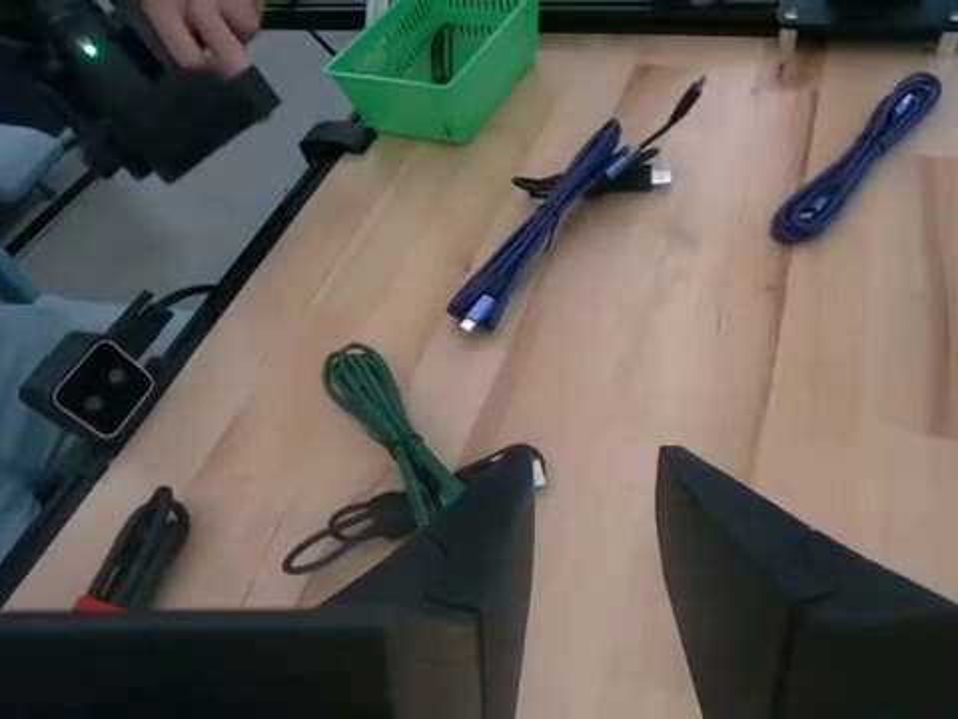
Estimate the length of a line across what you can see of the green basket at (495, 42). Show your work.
Physical span ~ 14.8 cm
Opposite edges: (326, 71), (523, 71)
Span in the image = 523 - 326 = 197 px
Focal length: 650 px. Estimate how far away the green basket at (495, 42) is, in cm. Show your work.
Depth = focal length * physical span / span in the image = 650 * 14.8 / 197 = 48.8 cm
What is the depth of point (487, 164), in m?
0.46
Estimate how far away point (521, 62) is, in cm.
50.8
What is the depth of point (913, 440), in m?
0.29
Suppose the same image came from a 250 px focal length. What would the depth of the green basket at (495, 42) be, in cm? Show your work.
Depth = focal length * physical span / span in the image = 250 * 14.8 / 197 = 18.8 cm
